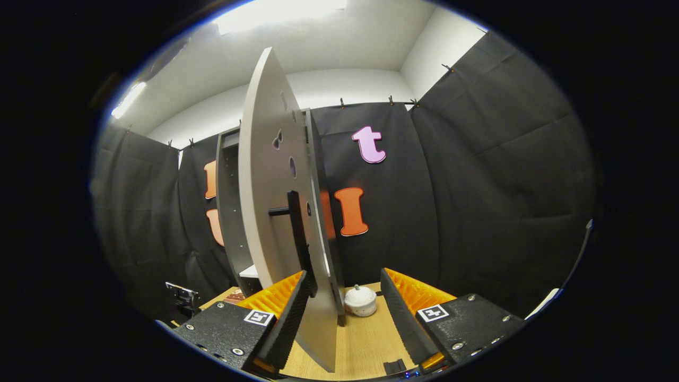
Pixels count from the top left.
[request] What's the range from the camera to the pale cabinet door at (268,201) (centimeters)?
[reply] 18.5 centimeters
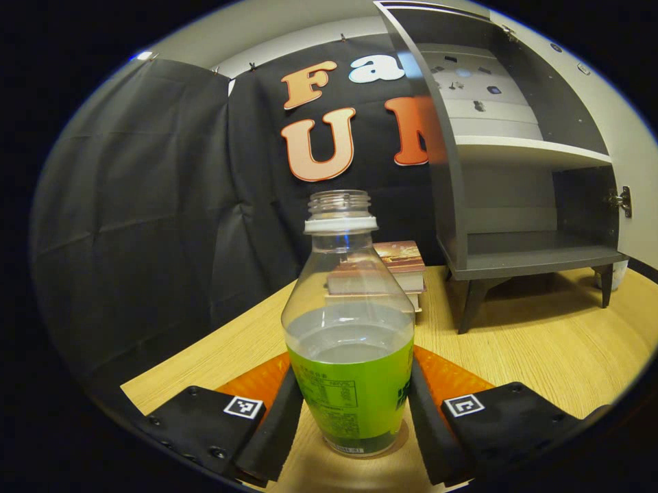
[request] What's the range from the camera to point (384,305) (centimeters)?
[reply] 8.8 centimeters
